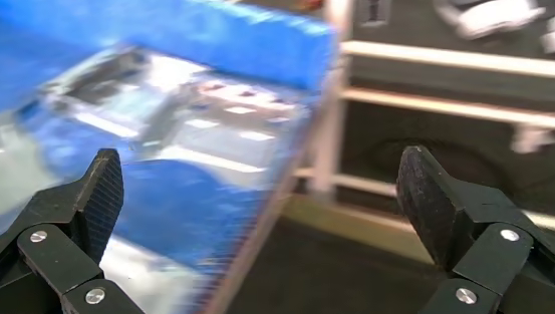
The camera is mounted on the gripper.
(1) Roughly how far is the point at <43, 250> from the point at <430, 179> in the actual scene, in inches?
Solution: approx 4.3 in
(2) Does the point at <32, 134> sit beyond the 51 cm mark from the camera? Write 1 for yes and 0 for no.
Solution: 0
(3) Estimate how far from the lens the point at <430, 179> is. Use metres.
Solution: That's 0.140 m.
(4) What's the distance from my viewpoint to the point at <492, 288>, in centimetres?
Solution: Somewhere near 9.1 cm.
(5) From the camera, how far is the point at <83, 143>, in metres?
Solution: About 0.349 m.
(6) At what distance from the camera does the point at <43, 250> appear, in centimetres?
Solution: The camera is 9.5 cm from the point at <43, 250>.
